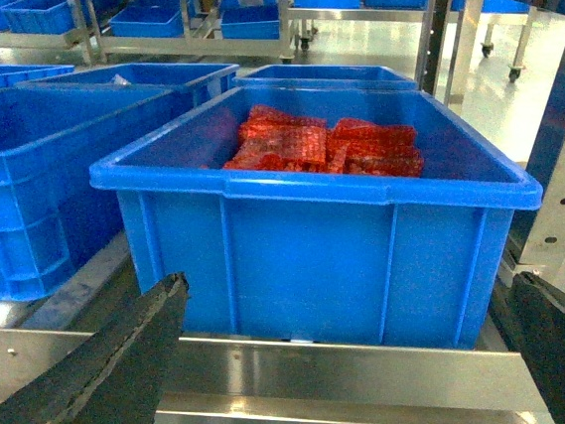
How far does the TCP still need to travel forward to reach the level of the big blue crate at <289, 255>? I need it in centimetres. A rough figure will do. 18 cm
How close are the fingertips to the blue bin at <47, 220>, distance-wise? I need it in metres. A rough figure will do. 0.42 m
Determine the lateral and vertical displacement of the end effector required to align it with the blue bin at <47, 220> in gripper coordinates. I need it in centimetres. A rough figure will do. left by 29 cm and down by 16 cm
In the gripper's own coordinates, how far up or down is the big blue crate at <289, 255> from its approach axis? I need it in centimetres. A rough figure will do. down by 14 cm
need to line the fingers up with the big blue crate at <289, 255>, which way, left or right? left
